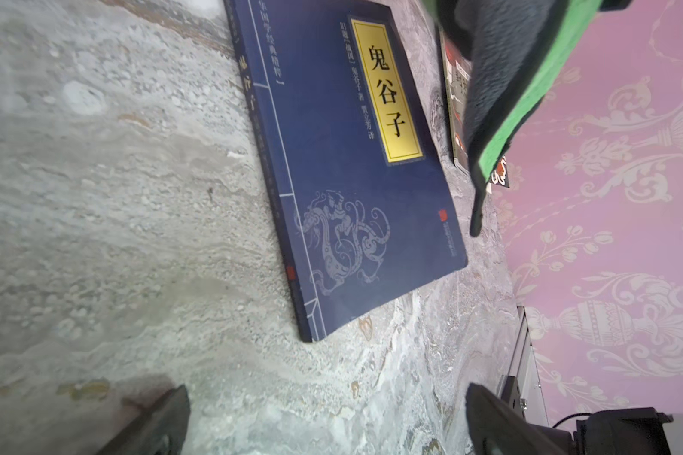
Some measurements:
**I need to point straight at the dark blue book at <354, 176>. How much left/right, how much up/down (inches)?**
0.6 right; 1.6 up

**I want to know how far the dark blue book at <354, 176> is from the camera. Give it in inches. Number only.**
6.8

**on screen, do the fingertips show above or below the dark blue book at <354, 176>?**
below

